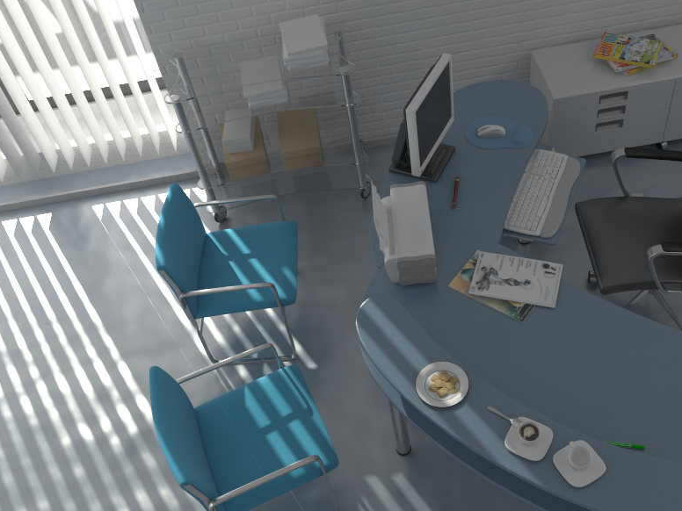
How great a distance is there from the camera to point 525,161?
315cm

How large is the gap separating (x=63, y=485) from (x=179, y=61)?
2.01 meters

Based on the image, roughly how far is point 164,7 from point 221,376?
1771mm

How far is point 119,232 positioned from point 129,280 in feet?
1.22

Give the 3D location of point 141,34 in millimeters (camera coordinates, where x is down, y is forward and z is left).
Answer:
(-1268, 4484, 1140)

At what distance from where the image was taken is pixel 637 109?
3.91m

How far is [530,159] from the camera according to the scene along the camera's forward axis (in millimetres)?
3217

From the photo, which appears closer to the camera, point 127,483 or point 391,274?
point 391,274

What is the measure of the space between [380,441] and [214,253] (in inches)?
44.1

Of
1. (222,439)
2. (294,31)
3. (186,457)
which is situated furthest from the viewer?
(294,31)

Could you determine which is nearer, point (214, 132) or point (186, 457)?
point (186, 457)

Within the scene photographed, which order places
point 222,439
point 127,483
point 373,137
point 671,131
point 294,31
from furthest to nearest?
1. point 373,137
2. point 671,131
3. point 294,31
4. point 127,483
5. point 222,439

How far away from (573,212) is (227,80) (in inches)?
72.5

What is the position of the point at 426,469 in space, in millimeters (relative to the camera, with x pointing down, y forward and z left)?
(863, 3150, -346)

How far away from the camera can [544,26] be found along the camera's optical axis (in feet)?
13.2

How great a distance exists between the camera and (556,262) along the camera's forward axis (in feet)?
12.3

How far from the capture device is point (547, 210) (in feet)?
9.93

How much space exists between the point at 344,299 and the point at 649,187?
1681mm

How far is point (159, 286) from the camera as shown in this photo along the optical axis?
4.00m

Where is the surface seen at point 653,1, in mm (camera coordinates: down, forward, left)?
(-1321, 3984, -1622)

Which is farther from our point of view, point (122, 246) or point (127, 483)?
point (122, 246)

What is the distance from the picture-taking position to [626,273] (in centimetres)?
309

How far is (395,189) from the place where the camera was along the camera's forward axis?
2.93 m
